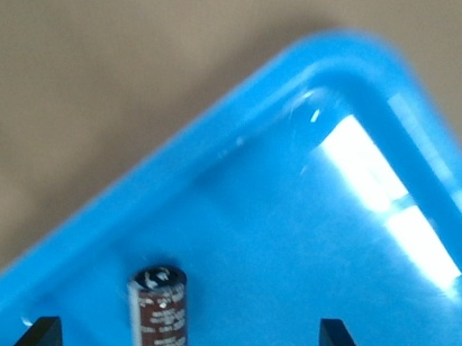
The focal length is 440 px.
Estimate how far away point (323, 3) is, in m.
0.200
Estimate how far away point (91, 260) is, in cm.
23.4
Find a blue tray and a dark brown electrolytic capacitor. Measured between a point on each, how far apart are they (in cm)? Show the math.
Blue tray: pixel (326, 229), depth ≈ 22.4 cm
Dark brown electrolytic capacitor: pixel (160, 316), depth ≈ 21.3 cm
Difference in the image plane ≈ 9.4 cm
Depth difference = 22.4 − 21.3 = 1.1 cm
Distance = √(difference in the image plane² + depth difference²) = √(9.4² + 1.1²) = 9.5 cm
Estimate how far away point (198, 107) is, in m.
0.214
